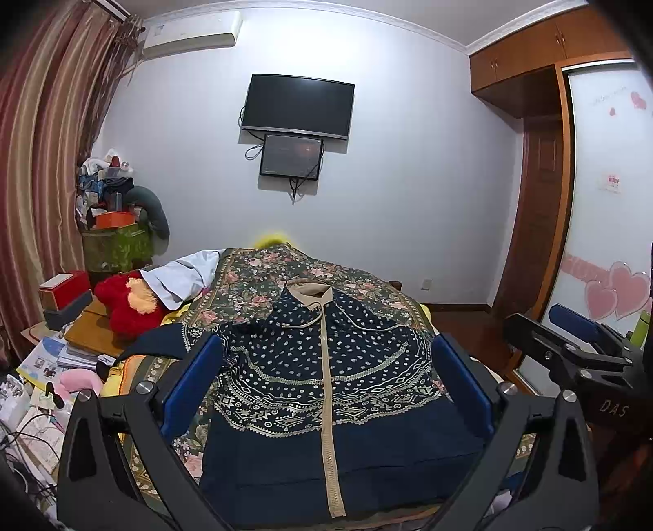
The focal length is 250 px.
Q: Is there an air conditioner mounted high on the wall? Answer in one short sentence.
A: Yes, a white air conditioner is mounted near the ceiling.
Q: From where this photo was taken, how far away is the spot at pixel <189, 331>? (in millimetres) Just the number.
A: 524
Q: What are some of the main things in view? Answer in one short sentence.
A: In view are a patterned navy jacket on a bed, two black screens, an air conditioner, striped curtains, wooden cabinets, a red plush toy and black gripper arms with blue pads.
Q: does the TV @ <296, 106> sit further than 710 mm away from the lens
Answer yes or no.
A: Yes
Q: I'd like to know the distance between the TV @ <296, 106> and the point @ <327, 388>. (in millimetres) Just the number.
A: 1681
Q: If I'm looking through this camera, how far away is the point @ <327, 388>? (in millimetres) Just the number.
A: 422
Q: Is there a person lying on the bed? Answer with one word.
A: No
